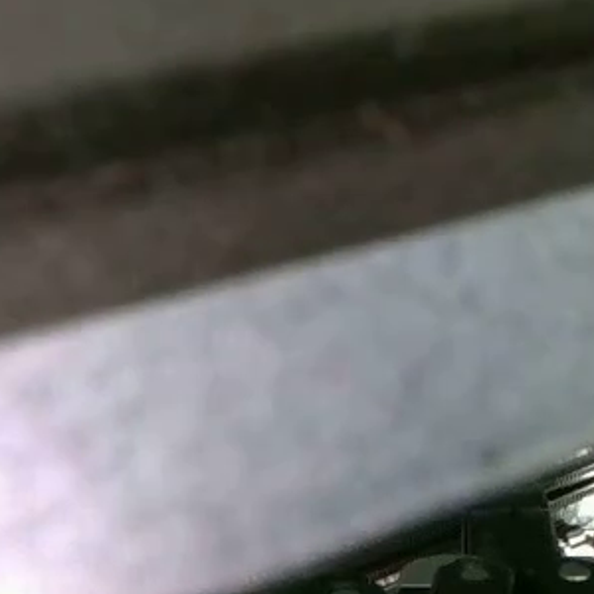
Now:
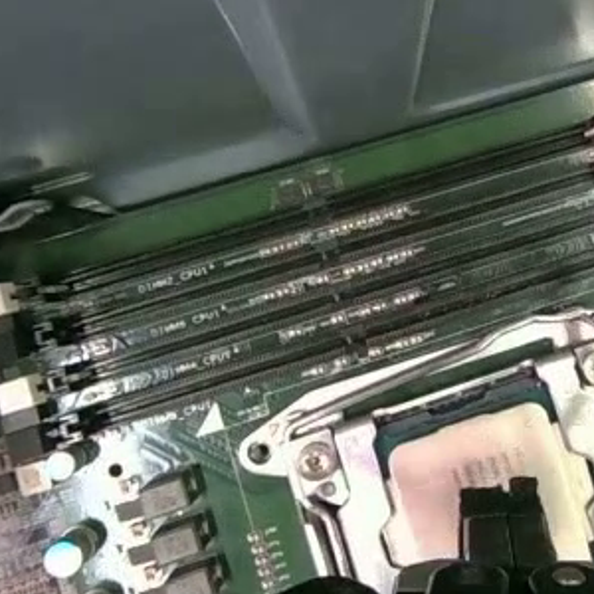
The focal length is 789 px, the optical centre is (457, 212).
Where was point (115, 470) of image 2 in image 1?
out of view
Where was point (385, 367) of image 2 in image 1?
out of view
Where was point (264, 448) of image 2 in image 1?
out of view
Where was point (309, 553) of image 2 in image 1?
out of view
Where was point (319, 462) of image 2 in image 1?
out of view
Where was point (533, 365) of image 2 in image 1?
out of view
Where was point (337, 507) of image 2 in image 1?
out of view
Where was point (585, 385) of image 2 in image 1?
out of view
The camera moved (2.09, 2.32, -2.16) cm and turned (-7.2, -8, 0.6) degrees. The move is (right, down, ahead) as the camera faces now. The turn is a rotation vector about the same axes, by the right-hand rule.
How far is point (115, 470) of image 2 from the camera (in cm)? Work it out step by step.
In image 1: out of view, so can't triangulate
Depth ~ 17.8 cm
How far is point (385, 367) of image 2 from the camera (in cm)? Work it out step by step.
In image 1: out of view, so can't triangulate
Depth ~ 18.5 cm
